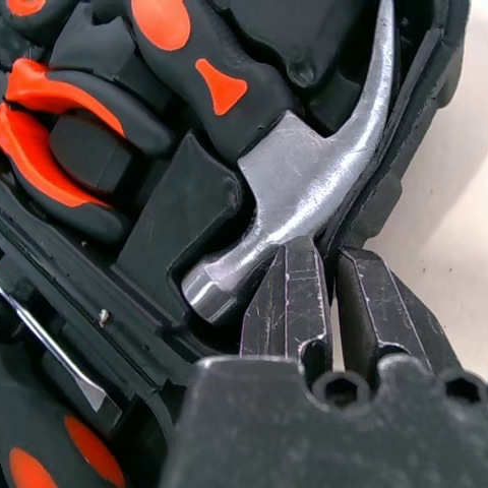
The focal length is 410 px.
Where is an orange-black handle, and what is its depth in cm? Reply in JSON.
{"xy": [237, 96], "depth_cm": 12.1}
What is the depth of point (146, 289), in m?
0.11
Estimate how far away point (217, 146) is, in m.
0.12
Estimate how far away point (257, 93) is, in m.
0.12
